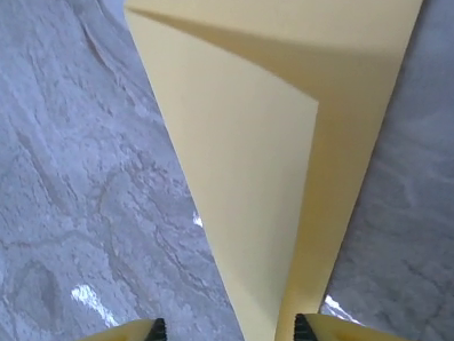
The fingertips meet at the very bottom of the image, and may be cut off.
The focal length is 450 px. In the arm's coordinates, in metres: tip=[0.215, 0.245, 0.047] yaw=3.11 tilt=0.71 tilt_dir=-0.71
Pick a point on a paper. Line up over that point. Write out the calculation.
Paper: pixel (273, 2)
Going straight down, the gripper lands at: (299, 295)
Gap right in the image ~ -0.006 m
Gap up in the image ~ 0.080 m
Image right, in the arm's axes = (cos(yaw), sin(yaw)) = (cos(3.11), sin(3.11)) = (-1.000, 0.032)
Image up, in the arm's axes = (-sin(yaw), cos(yaw)) = (-0.032, -1.000)
Move = gap right * image right + gap up * image up = -0.006 * (-1.000, 0.032) + 0.080 * (-0.032, -1.000) = (0.003, -0.080) m
New position = tip + move = (0.215, 0.245) + (0.003, -0.080) = (0.218, 0.165) m
Length of the move = sqrt(0.003**2 + (-0.080)**2) = 0.080 m
Lined up before moving (within 0.02 m)? 0.080 >= 0.02, so no
